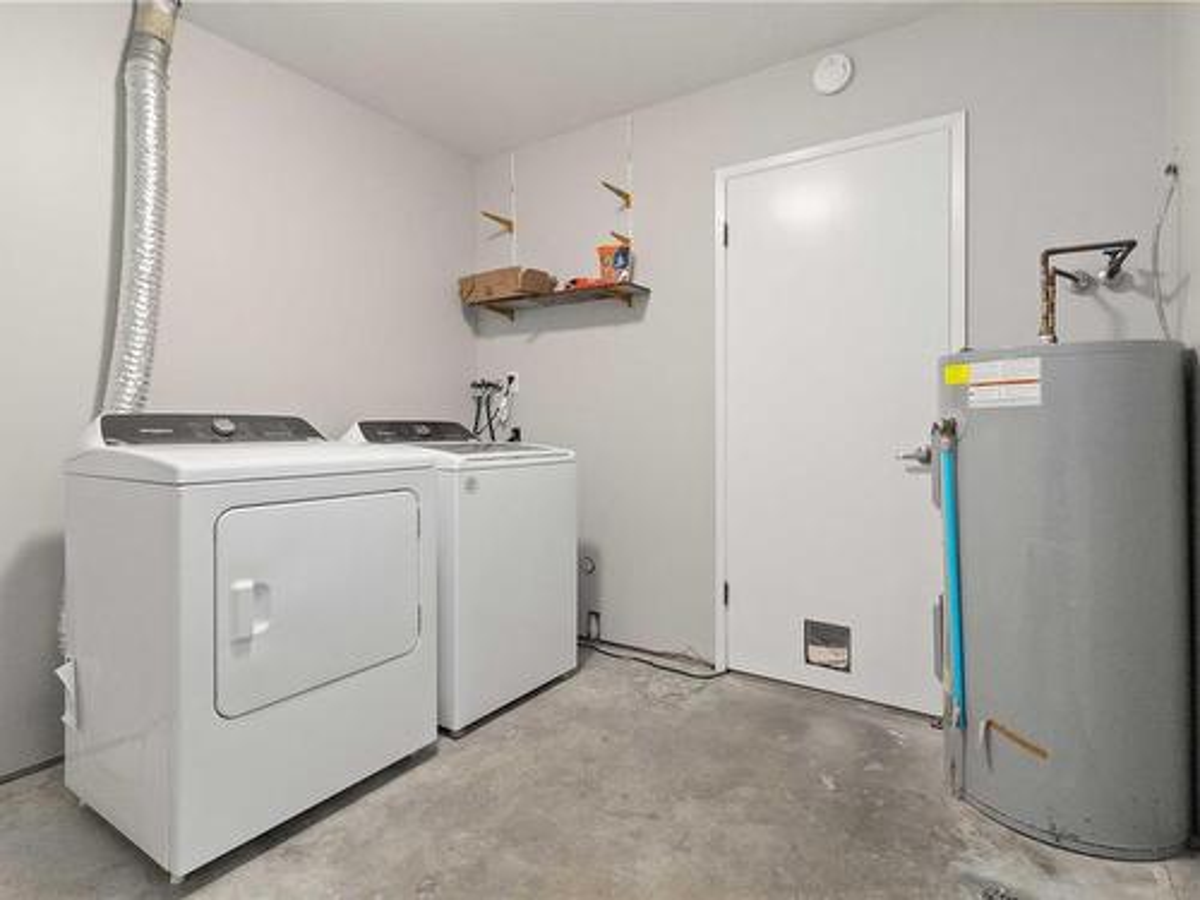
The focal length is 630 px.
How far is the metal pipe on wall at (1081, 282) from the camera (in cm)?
180.0
